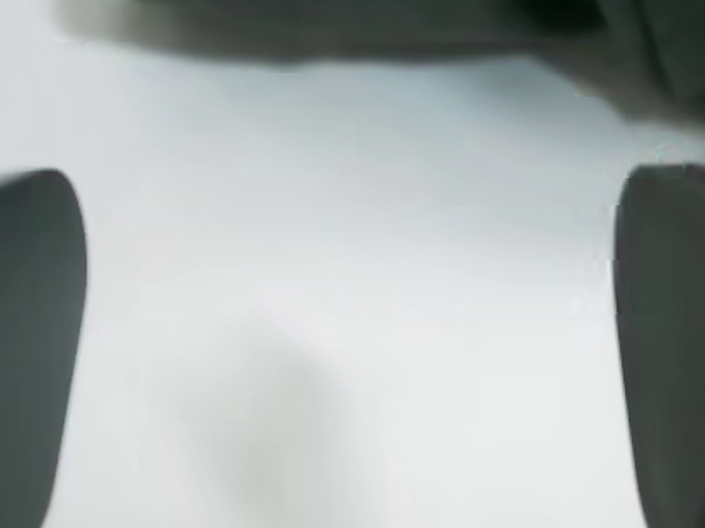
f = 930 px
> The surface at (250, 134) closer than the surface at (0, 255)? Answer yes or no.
No.
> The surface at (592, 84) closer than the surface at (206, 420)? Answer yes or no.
No.
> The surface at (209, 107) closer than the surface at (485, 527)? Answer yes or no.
No.
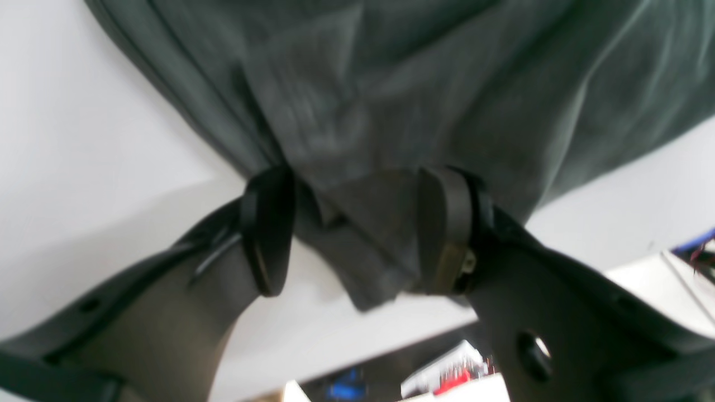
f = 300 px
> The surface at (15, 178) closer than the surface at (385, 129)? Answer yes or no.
No.
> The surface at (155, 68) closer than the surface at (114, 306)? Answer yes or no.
No.
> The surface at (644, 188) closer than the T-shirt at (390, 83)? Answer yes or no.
No.
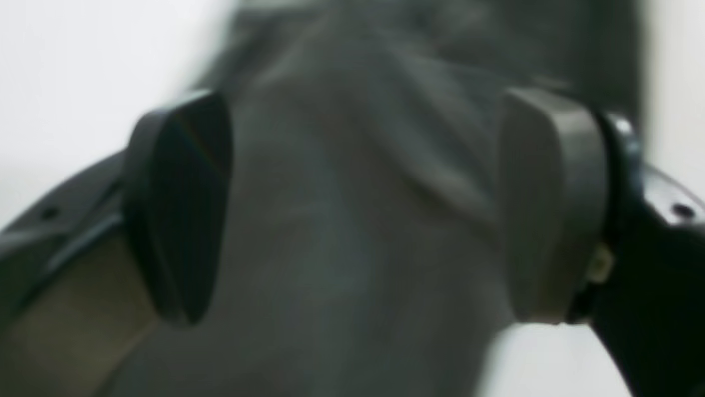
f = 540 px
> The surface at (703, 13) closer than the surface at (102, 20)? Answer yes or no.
No.
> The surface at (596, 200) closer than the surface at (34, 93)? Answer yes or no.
Yes.
